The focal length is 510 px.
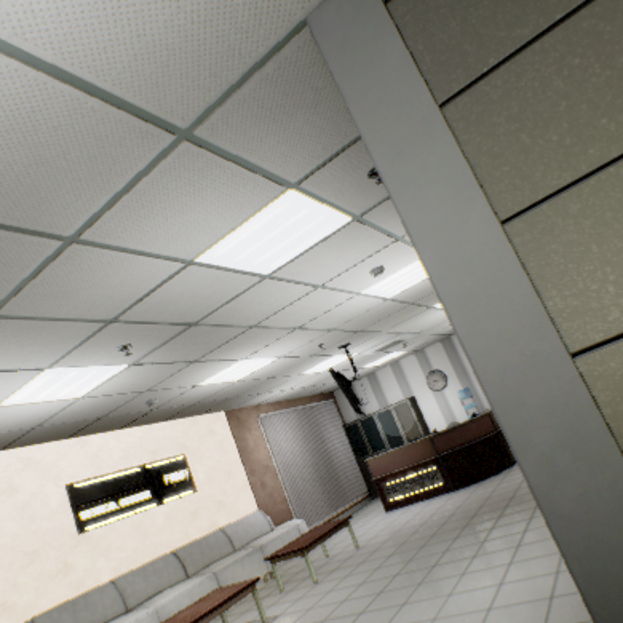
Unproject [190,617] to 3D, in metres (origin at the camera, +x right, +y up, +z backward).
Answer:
(-1.33, -3.38, -5.41)

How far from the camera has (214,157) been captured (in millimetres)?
2817

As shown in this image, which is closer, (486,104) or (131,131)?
(486,104)

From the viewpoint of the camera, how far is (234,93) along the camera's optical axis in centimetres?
246

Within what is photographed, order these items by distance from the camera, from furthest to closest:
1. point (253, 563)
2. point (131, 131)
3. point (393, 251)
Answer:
point (253, 563) → point (393, 251) → point (131, 131)

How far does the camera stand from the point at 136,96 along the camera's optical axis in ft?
7.30

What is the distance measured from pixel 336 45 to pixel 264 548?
28.0 feet

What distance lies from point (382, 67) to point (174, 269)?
233 cm

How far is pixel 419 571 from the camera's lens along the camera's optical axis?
229 inches

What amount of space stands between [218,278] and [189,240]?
818mm

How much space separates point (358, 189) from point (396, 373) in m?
11.2

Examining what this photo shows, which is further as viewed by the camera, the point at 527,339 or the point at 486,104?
the point at 486,104

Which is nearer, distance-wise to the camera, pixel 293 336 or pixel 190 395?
pixel 293 336

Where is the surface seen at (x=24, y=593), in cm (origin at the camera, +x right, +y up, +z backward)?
(-369, -364, -626)

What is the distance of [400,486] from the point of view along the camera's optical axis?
10771 millimetres

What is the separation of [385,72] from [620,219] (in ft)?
3.26

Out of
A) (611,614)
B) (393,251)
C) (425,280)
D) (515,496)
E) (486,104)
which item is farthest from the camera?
(515,496)

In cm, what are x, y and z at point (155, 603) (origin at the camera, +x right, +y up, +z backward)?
(-217, -406, -681)

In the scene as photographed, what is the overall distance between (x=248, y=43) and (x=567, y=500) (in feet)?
6.96

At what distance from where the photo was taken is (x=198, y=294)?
4.49 meters

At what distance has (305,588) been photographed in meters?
7.03

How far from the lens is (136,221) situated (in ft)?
10.1

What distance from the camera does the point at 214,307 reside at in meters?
4.93
